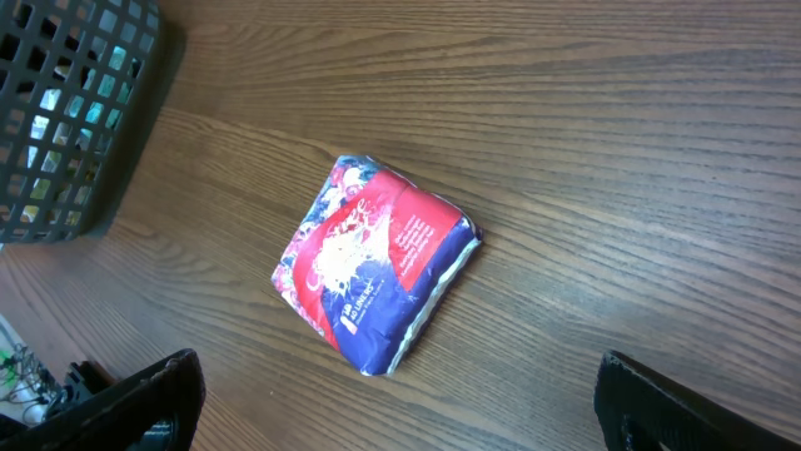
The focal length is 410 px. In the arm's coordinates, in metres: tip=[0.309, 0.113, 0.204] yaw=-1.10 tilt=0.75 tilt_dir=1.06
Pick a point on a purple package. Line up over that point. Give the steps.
Purple package: pixel (382, 246)
Spot straight below the gripper: (539, 323)
Offset right in the picture ≈ -0.095 m
Offset up in the picture ≈ 0.052 m
Picture right, in the arm's axes = (cos(yaw), sin(yaw)) = (cos(-1.10), sin(-1.10)) = (0.454, -0.891)
Picture up, in the arm's axes = (-sin(yaw), cos(yaw)) = (0.891, 0.454)
Move = offset right · picture right + offset up · picture up = -0.095 · (0.454, -0.891) + 0.052 · (0.891, 0.454) = (0.003, 0.108) m
Goal = tip + move = (0.309, 0.113) + (0.003, 0.108) = (0.312, 0.221) m
Length of the move = √(0.003² + 0.108²) = 0.108 m
Already lined up (within 0.02 m)? 0.108 ≥ 0.02, so no
